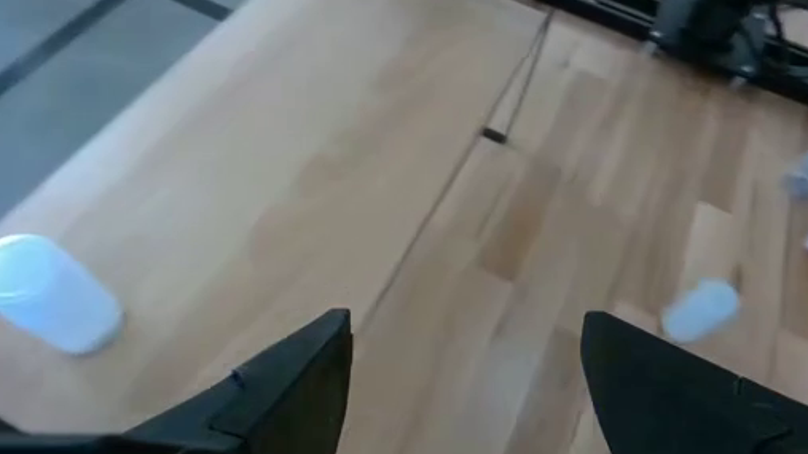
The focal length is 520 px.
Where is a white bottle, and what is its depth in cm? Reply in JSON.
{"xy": [32, 284], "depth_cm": 19.6}
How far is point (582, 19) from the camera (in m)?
0.626
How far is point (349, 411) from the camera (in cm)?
38.2
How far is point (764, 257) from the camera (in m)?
0.482
